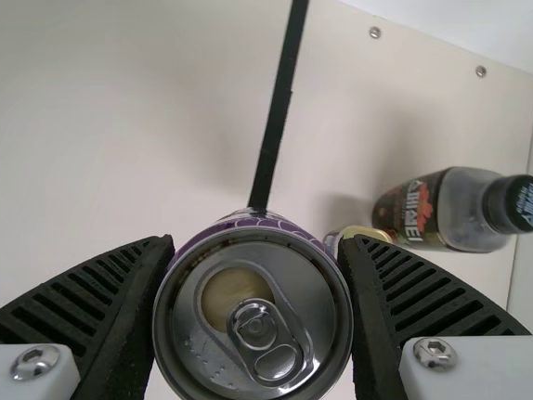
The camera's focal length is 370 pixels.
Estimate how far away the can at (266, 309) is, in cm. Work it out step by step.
Physical size: about 5.5 cm
Opposite edges: (171, 386), (332, 257)
Size in pixels = sqrt((332 - 171)^2 + (386 - 257)^2) = 206 px
Depth = focal length * physical size / size in pixels = 370 * 5.5 / 206 = 9.9 cm
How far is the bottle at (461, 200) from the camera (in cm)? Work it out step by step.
Physical size: about 6.4 cm
Opposite edges: (457, 250), (464, 167)
Size in pixels = sqrt((464 - 457)^2 + (250 - 167)^2) = 83 px
Depth = focal length * physical size / size in pixels = 370 * 6.4 / 83 = 28.5 cm
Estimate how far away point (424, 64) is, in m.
0.413
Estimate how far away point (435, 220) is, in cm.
27.6
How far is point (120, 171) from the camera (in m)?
0.335
